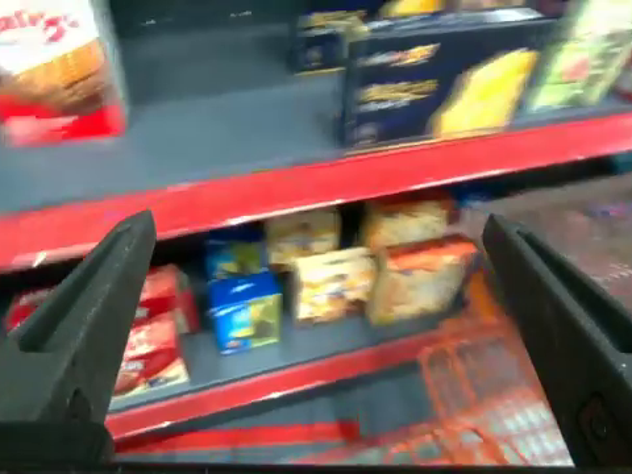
### Depth check: which is nearer the camera, the point at (149, 357) or the point at (345, 444)?
a. the point at (345, 444)
b. the point at (149, 357)
b

### Please report how much more distance separates the camera from the point at (403, 415) than from the point at (245, 281).
a. 221 millimeters
b. 133 millimeters
c. 368 millimeters
d. 612 millimeters
d

### Depth estimate for the point at (86, 37), please.
a. 327 millimeters
b. 181 millimeters
a

### From where this photo was taken, how far away is the point at (131, 163)?
a. 207 millimeters
b. 371 millimeters
c. 666 millimeters
d. 115 millimeters
b

### Please tell me the depth of the point at (181, 152) as seen from the camera.
a. 589 millimeters
b. 897 millimeters
c. 254 millimeters
d. 387 millimeters
d

### Please estimate how far the point at (86, 37) lies from the point at (149, 357).
a. 208 millimeters
b. 437 millimeters
b

### Based on this photo, what's the distance between the point at (245, 281) and the point at (131, 163)?
a. 72 millimeters
b. 119 millimeters
c. 325 millimeters
d. 197 millimeters
c

